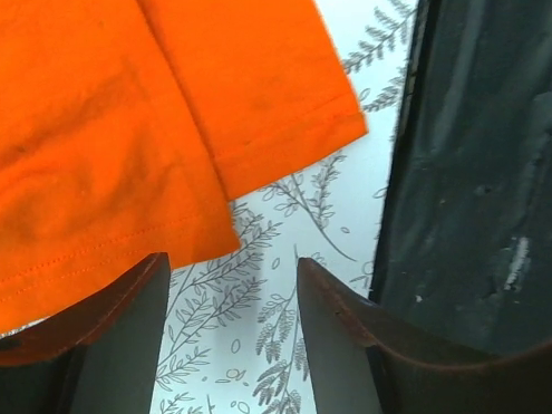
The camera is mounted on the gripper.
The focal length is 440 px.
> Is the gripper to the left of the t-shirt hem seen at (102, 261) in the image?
no
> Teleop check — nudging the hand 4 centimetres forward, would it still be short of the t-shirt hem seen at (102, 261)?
no
